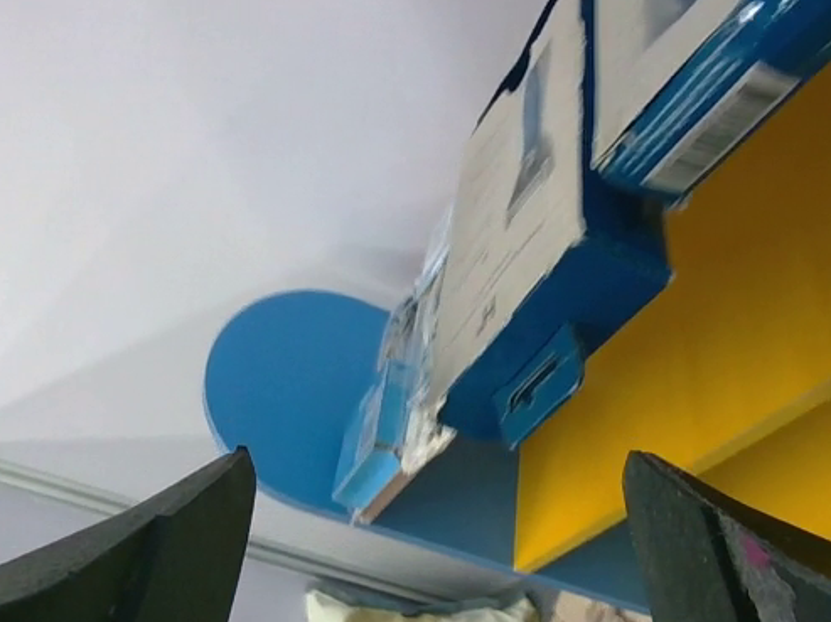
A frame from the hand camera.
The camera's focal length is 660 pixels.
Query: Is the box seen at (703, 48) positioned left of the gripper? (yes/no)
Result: no
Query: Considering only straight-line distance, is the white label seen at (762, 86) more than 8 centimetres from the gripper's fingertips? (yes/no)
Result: yes
